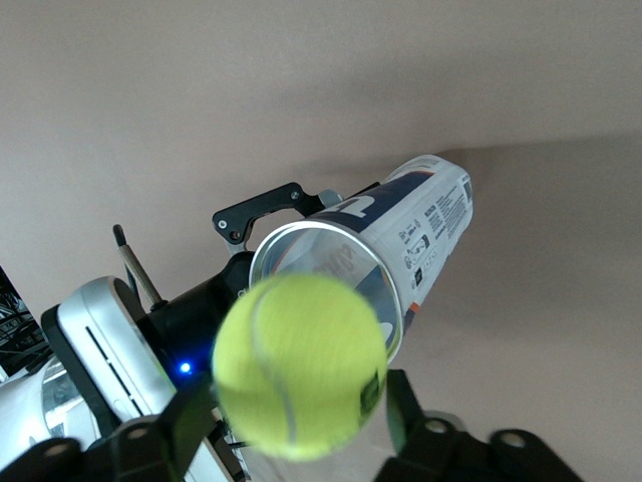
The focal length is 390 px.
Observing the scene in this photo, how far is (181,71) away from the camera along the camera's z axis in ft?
1.344

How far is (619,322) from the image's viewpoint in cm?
30.7

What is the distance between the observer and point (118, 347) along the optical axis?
168 millimetres

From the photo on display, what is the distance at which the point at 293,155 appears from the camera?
38.8 centimetres

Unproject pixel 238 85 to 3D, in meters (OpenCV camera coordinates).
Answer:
(-0.084, -0.155, 0.382)

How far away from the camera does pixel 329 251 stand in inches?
6.72

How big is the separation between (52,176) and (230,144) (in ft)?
1.383

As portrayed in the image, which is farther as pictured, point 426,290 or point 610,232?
point 610,232

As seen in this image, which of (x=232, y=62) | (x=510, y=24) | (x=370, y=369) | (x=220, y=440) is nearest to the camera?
(x=370, y=369)

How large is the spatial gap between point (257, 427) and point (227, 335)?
0.033m

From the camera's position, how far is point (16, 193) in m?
0.753

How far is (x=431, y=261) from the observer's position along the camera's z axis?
17.6 cm

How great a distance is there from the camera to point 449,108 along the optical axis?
0.973 feet

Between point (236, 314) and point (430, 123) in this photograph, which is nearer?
point (236, 314)

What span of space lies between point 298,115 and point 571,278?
273 millimetres

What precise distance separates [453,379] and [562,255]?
0.184m

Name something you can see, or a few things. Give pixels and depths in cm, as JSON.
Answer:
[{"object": "ball", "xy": [301, 368], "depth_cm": 13.0}]

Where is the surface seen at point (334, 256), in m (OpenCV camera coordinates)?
(0.005, 0.006, 0.170)
